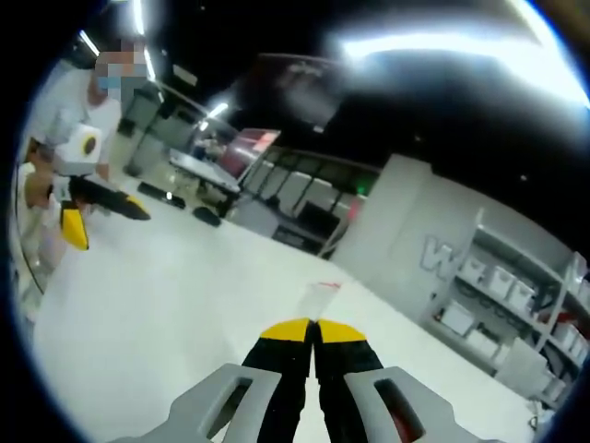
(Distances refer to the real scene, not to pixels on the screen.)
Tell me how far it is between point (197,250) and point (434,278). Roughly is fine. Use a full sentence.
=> As the crow flies, point (197,250) to point (434,278) is 9 feet.
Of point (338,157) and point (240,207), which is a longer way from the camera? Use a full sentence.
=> Given point (338,157) and point (240,207), the farther one from the lens is point (338,157).
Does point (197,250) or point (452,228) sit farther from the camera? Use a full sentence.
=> In terms of distance to the camera, between point (197,250) and point (452,228) the larger belongs to point (452,228).
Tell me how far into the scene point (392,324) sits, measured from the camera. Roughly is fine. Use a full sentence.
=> The distance between the lens and point (392,324) is 2 feet.
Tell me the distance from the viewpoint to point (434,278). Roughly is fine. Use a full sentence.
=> In this image, the depth of point (434,278) is roughly 7 feet.
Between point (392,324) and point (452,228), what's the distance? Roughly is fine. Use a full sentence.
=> The real-world distance between point (392,324) and point (452,228) is approximately 8 feet.
